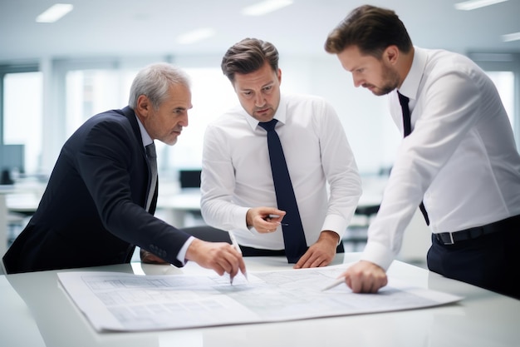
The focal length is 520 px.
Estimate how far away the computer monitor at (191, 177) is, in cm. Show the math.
Edge pixels: (178, 179), (200, 179)
True span ~ 27.9 cm
Span in the image = 200 - 178 = 22 px
Depth = focal length * true span / span in the image = 520 * 27.9 / 22 = 659.5 cm
